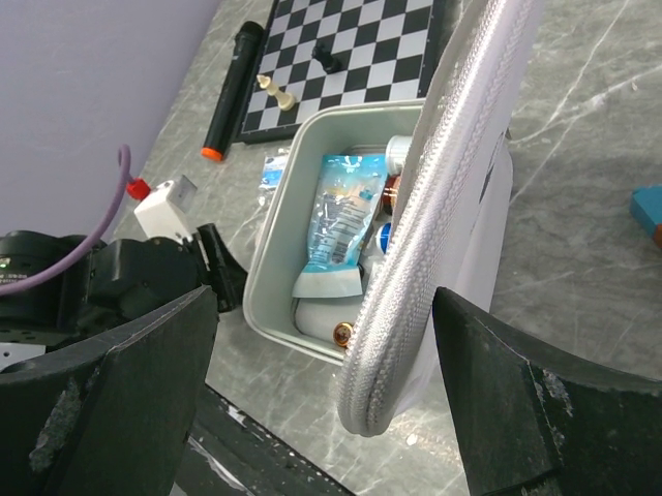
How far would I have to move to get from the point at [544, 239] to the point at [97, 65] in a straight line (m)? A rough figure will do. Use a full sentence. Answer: Measured in 3D, the distance from the point at [544, 239] to the point at [97, 65] is 0.79 meters.
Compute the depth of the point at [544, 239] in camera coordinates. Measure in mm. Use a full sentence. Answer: The z-distance from the camera to the point at [544, 239] is 368 millimeters.
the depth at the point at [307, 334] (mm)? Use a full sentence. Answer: The distance between the lens and the point at [307, 334] is 464 millimeters.
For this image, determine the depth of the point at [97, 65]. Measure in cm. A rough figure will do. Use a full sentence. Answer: From the viewpoint of this photo, the point at [97, 65] is 73 centimeters away.
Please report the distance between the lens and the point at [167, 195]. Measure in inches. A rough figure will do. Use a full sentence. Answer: Looking through the camera, the point at [167, 195] is about 16 inches away.
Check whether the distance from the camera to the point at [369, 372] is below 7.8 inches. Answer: Yes.
